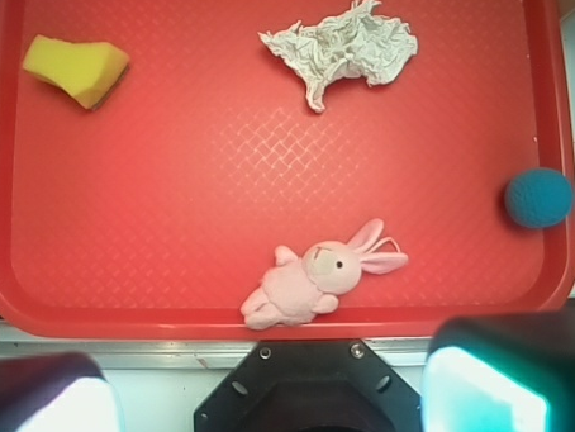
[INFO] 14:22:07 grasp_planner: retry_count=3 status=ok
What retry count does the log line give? 3 retries
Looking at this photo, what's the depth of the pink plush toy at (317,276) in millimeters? Roughly 252 mm from the viewpoint.
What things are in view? A pink toy rabbit, a blue ball, a yellow sponge-like piece and a crumpled whitish wad are on a red tray, with part of a black gripper at the bottom edge.
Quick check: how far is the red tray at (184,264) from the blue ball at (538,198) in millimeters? Estimated: 237 mm.
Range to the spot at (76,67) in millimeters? Close to 264 mm.
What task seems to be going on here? A gripper seems to be positioned to pick up small items from a tray, though it isn't holding anything yet.
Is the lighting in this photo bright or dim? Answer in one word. Bright
